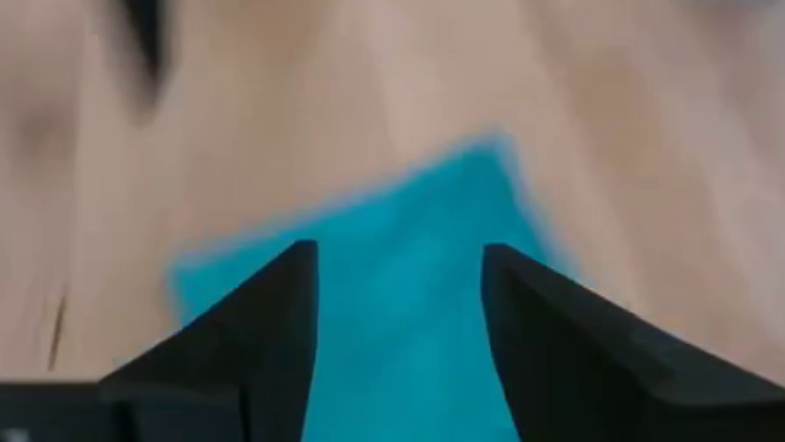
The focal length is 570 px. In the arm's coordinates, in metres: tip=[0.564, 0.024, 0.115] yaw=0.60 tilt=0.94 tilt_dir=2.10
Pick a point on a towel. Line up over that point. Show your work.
Towel: at (386, 242)
Going straight down, the gripper lands at: (345, 411)
Error right in the picture ~ 0.017 m
Error up in the picture ~ 0.067 m
Picture right, in the arm's axes = (cos(yaw), sin(yaw)) = (cos(0.60), sin(0.60)) = (0.825, 0.565)
Picture up, in the arm's axes = (-sin(yaw), cos(yaw)) = (-0.565, 0.825)
Move = error right * picture right + error up * picture up = 0.017 * (0.825, 0.565) + 0.067 * (-0.565, 0.825) = (-0.024, 0.065) m
Goal = tip + move = (0.564, 0.024) + (-0.024, 0.065) = (0.540, 0.089) m
Distance to move = sqrt((-0.024)**2 + 0.065**2) = 0.069 m
Lined up before the move (within 0.02 m)? 0.069 >= 0.02, so no
